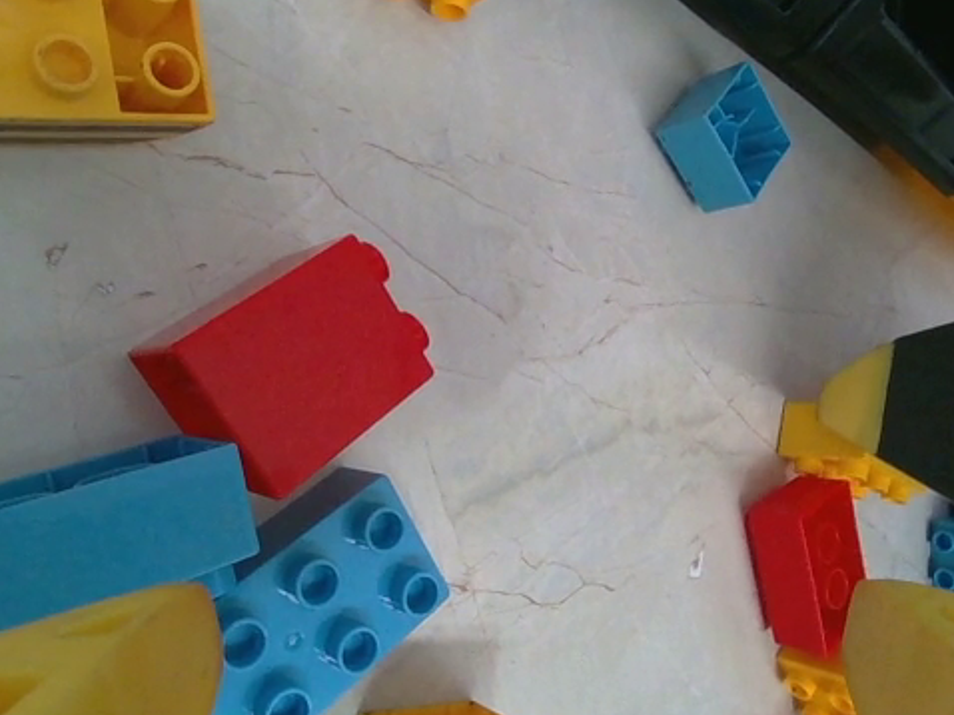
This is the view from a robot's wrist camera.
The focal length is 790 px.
- Which half of the picture would contain the red cube at (292, 364), right or left, after a flip that keeps the left and right edges where they are?
= left
- To push the red cube at (292, 364) off the farther of the photo's left and right edges, which side of it do I poke, right or left?
= left
- If each object's y is its pixel distance from the top edge of the image, which is nearer zero, the small blue brick at (342, 584) or the red cube at (292, 364)?
= the red cube
